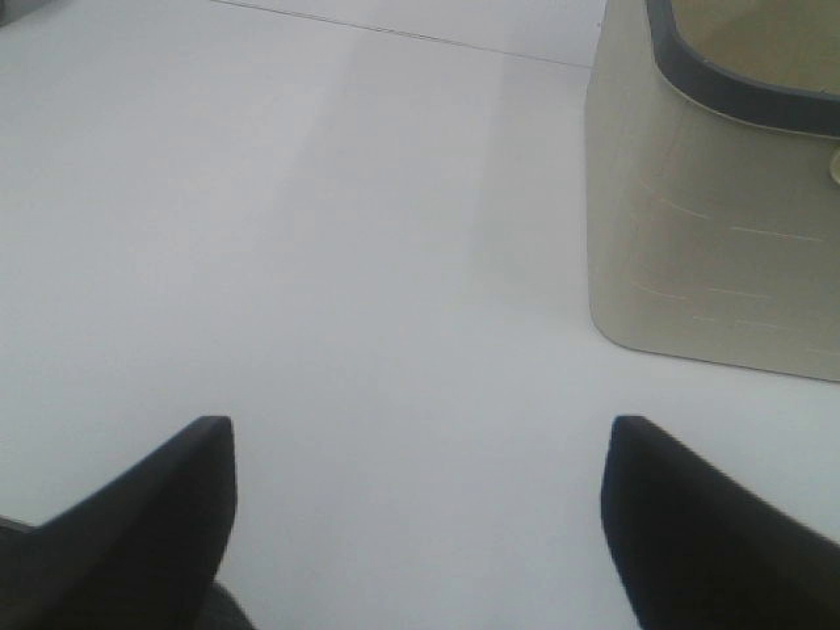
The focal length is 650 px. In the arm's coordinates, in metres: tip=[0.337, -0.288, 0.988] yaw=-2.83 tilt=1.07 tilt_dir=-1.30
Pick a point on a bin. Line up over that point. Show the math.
Bin: pixel (709, 236)
Going straight down, the gripper lands: below the picture
Gap right in the picture ~ 0.173 m
Gap up in the picture ~ 0.202 m
Picture right, in the arm's axes = (cos(yaw), sin(yaw)) = (cos(-2.83), sin(-2.83)) = (-0.952, -0.307)
Picture up, in the arm's axes = (-sin(yaw), cos(yaw)) = (0.307, -0.952)
Move = gap right * picture right + gap up * picture up = 0.173 * (-0.952, -0.307) + 0.202 * (0.307, -0.952) = (-0.103, -0.245) m
Goal = tip + move = (0.337, -0.288) + (-0.103, -0.245) = (0.234, -0.533) m
Distance to move = sqrt((-0.103)**2 + (-0.245)**2) = 0.266 m
Lined up already (within 0.02 m)? 0.266 >= 0.02, so no
